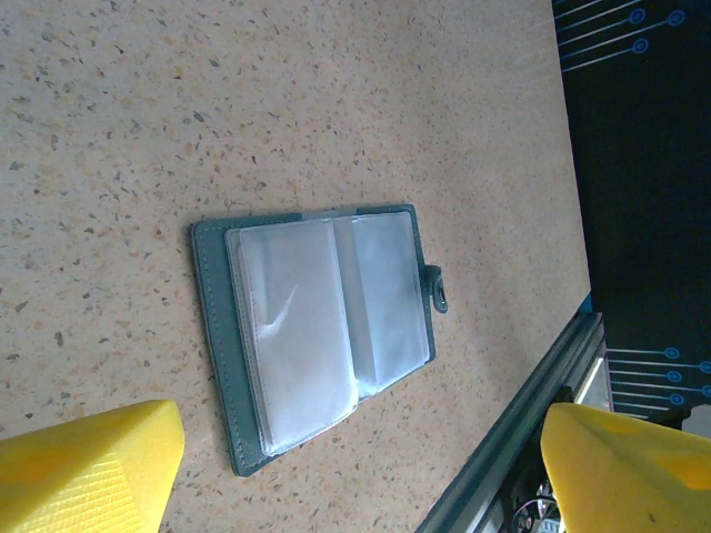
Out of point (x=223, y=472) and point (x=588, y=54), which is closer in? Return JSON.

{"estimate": "point (x=223, y=472)"}

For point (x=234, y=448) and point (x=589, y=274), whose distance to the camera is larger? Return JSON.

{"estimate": "point (x=589, y=274)"}

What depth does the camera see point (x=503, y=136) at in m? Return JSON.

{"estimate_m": 0.418}

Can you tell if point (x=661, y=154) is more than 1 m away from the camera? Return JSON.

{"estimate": false}

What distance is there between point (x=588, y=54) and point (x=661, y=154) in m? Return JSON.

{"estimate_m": 0.170}

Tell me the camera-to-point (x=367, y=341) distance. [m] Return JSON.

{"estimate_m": 0.226}

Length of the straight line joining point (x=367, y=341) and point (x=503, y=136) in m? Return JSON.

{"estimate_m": 0.289}

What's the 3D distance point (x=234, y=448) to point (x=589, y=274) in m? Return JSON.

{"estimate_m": 0.643}

